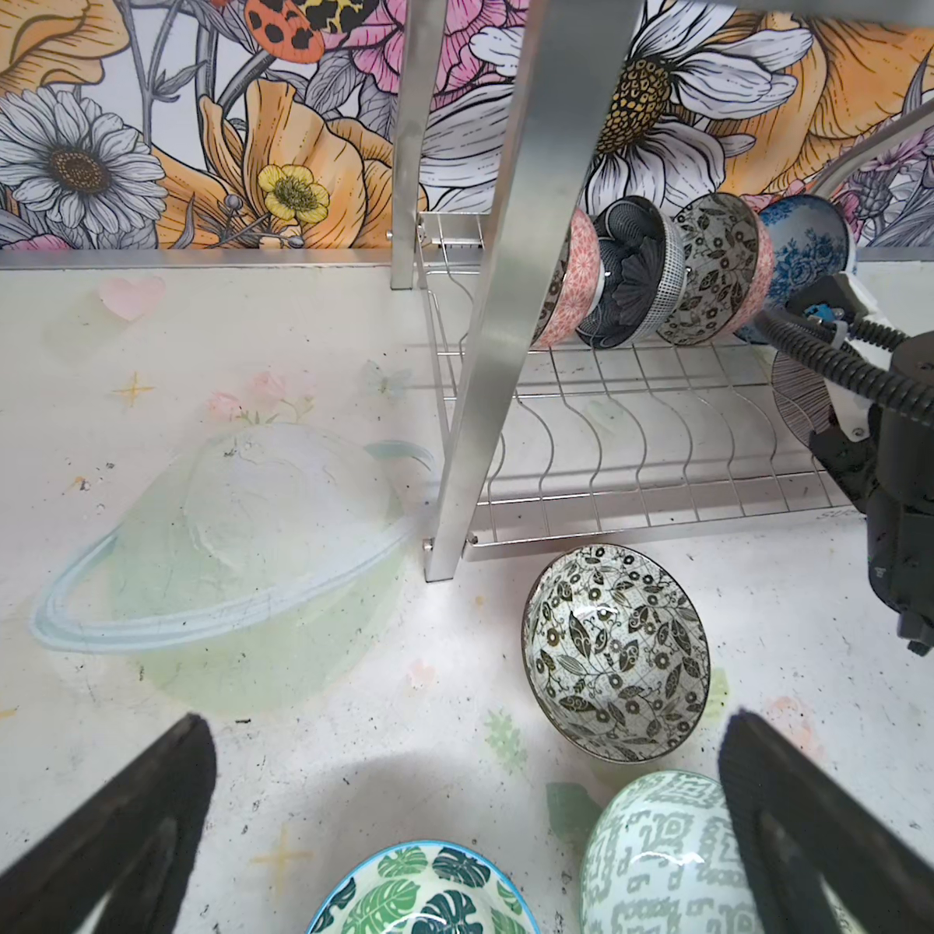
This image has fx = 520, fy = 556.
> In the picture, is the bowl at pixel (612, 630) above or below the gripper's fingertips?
above
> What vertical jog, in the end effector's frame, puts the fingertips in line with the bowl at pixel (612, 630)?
down 0.182 metres
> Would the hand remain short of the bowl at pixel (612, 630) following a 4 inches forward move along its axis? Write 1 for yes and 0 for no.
1
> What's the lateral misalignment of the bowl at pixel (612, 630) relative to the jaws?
right 0.101 metres
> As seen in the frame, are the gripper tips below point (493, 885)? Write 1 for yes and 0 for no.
0
